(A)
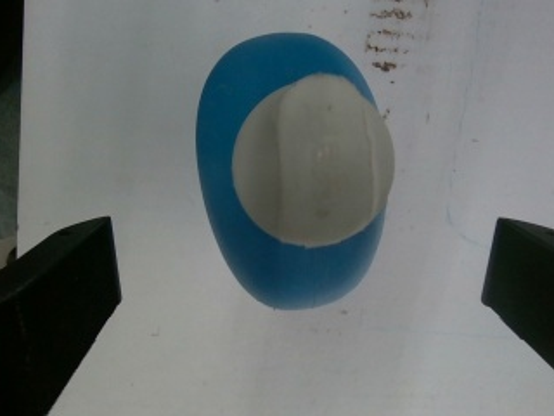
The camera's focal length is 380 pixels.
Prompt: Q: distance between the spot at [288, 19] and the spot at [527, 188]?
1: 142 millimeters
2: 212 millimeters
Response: 2

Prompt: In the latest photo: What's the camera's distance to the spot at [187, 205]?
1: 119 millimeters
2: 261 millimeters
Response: 2

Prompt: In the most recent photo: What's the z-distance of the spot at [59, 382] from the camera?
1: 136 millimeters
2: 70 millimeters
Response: 2

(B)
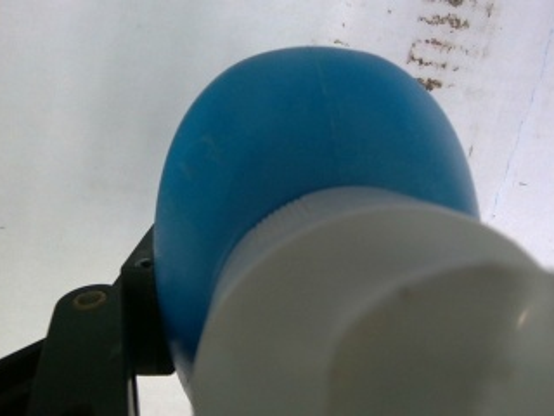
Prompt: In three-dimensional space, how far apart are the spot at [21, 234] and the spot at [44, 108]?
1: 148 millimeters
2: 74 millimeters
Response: 2

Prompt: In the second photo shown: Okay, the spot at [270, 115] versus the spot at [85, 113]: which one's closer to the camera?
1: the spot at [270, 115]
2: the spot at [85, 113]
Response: 1

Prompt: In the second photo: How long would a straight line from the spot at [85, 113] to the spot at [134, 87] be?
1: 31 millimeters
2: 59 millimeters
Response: 1

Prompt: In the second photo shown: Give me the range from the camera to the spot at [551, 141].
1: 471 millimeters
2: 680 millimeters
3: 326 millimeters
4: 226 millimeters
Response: 4

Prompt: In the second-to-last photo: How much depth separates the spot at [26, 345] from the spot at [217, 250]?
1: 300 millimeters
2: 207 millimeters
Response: 2

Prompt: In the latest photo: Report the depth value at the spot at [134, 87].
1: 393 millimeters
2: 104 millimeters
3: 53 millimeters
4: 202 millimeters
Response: 4

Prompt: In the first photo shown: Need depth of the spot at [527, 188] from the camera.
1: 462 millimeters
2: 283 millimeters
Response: 2

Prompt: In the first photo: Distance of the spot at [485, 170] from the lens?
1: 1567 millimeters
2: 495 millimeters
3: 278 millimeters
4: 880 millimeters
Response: 3

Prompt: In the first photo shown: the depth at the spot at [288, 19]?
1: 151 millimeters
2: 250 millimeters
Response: 2

